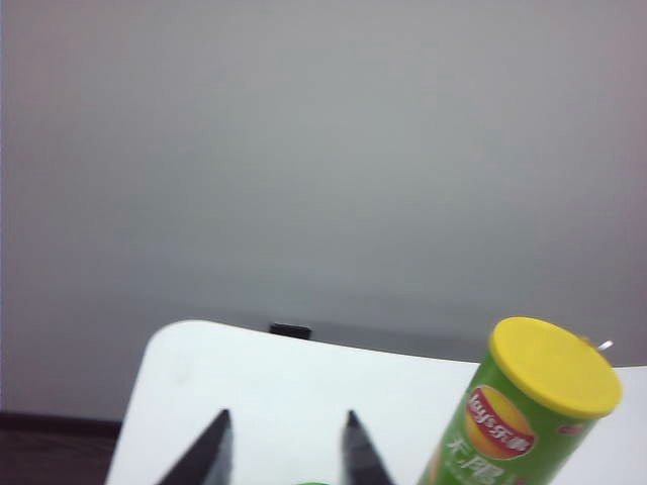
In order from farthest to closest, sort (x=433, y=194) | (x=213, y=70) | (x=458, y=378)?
(x=433, y=194), (x=213, y=70), (x=458, y=378)

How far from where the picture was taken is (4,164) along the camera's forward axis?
722mm

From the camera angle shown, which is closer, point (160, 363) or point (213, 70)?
point (160, 363)

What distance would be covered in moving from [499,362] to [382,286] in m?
0.66

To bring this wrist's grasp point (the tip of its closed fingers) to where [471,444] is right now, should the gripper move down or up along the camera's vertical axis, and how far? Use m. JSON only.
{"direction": "down", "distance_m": 0.082}

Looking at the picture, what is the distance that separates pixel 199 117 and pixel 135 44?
0.419ft

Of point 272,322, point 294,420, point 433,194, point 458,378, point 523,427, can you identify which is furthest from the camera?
point 272,322

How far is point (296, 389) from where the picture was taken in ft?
1.52

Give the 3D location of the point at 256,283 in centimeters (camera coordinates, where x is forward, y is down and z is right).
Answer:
(88.9, 7.7, -14.7)

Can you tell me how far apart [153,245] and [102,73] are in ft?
0.97

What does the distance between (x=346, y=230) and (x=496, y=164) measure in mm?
288

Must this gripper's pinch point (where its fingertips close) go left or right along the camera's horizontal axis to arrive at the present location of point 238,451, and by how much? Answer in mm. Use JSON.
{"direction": "left", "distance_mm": 71}

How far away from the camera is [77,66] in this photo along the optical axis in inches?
26.04

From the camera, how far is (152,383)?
0.43m

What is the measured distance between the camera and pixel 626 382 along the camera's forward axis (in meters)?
0.59

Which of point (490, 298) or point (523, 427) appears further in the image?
point (490, 298)

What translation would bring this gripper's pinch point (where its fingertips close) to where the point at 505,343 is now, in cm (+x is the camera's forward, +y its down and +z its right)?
(17.2, 2.0, 11.0)

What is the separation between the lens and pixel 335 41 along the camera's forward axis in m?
0.67

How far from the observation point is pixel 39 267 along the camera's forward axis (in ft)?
2.71

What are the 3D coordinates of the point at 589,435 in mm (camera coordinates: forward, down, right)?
(499, 208, 279)

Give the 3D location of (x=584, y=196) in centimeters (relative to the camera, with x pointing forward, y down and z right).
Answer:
(84.7, -8.7, 46.4)

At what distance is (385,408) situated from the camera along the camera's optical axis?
46.9 centimetres

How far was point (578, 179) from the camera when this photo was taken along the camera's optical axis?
82.6cm

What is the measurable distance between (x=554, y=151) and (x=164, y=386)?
2.340ft

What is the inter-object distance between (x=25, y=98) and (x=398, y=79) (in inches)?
21.87

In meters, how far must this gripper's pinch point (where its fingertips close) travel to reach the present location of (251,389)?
0.38
